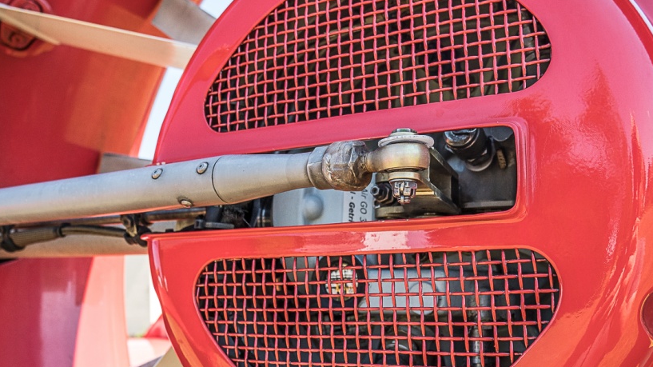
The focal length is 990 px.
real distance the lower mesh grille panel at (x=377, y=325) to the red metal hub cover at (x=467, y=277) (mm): 79
